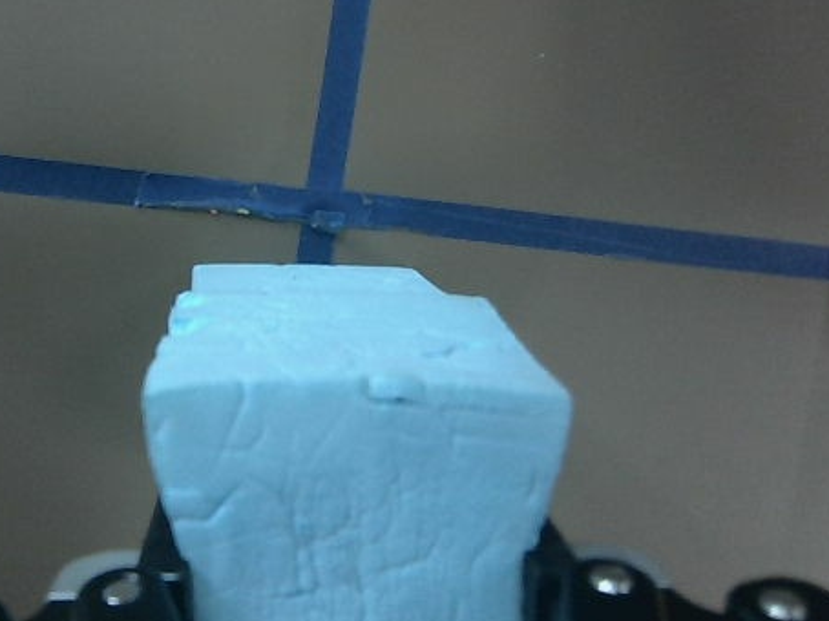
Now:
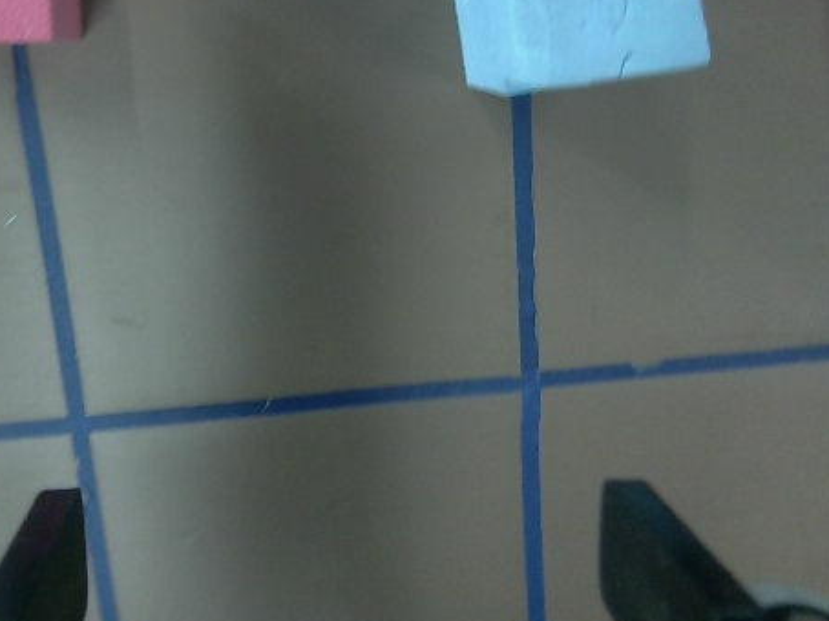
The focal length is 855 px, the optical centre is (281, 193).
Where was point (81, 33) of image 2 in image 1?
out of view
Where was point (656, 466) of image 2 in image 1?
out of view
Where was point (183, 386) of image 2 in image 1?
out of view
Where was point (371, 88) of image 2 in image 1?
[37, 433]
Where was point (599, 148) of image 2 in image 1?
hidden
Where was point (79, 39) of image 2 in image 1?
out of view
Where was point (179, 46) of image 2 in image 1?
out of view
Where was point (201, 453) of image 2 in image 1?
out of view
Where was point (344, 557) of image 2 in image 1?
out of view
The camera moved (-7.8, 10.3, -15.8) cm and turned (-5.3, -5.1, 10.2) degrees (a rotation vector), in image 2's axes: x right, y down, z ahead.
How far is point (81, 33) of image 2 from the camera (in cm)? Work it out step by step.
In image 1: out of view, so can't triangulate
Estimated depth ≈ 39.3 cm
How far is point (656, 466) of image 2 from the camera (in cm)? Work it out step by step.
In image 1: out of view, so can't triangulate
Estimated depth ≈ 45.4 cm
